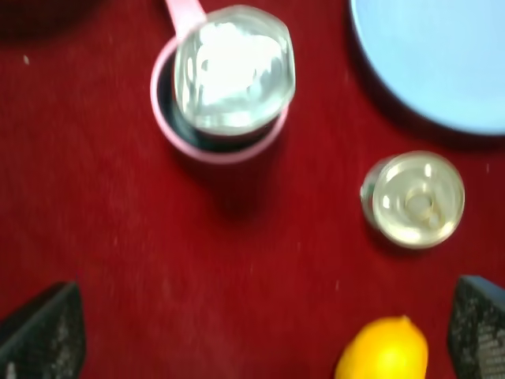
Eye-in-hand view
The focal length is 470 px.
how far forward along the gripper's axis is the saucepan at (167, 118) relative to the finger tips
0.191 meters or so.

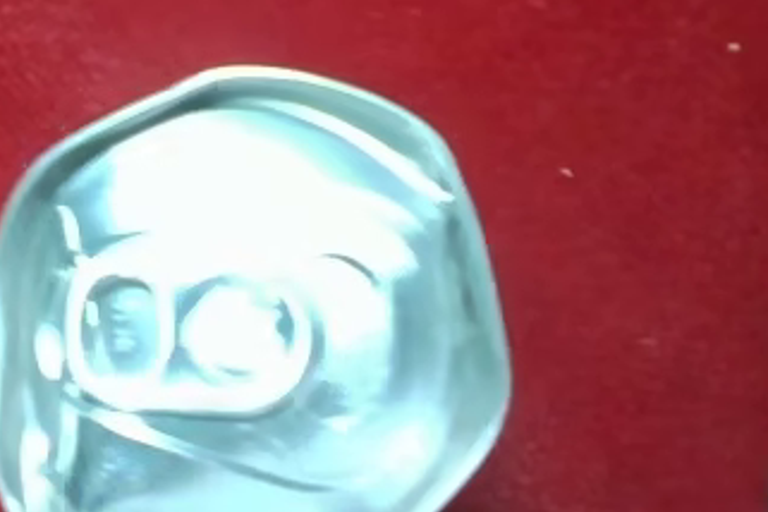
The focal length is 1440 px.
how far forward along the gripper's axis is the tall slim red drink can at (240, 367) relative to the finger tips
0.019 meters or so.

